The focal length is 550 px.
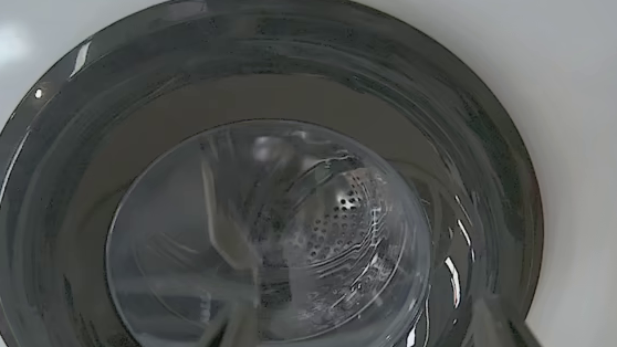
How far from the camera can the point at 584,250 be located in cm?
55.6

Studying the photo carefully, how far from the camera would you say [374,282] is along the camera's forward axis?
0.566 meters

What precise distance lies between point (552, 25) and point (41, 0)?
0.411 m

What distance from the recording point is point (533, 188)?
501mm

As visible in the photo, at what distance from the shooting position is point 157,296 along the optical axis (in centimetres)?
54.8

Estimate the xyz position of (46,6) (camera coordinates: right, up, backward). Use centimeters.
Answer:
(-19.3, 12.2, -44.7)

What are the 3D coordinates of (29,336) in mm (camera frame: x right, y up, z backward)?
(-260, -152, -511)

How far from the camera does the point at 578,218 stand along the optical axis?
0.542 meters

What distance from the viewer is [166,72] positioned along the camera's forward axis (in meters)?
0.447

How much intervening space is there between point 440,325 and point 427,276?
57 millimetres

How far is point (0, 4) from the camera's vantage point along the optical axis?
449mm

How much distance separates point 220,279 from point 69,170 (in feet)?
0.589

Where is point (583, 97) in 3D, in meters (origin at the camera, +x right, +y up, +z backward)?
(0.256, 0.071, -0.503)

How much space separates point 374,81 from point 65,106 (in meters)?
0.240

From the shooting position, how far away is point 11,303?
1.631 ft

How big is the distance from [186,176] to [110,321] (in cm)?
16.4

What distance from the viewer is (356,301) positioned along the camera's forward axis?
1.899 ft

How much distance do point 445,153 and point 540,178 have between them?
0.360 feet
